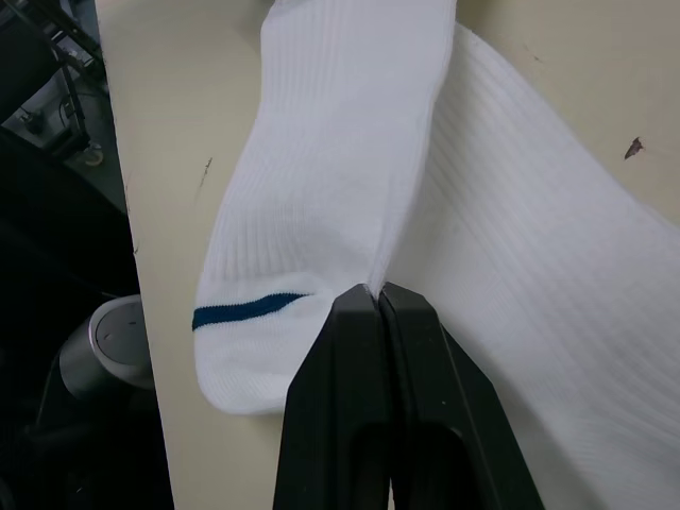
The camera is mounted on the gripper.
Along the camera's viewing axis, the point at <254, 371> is 12.0 centimeters out.
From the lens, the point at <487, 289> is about 10.0 centimeters away.
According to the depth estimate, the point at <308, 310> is 11.9 centimeters from the camera.
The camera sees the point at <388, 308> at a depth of 7.9 centimeters.
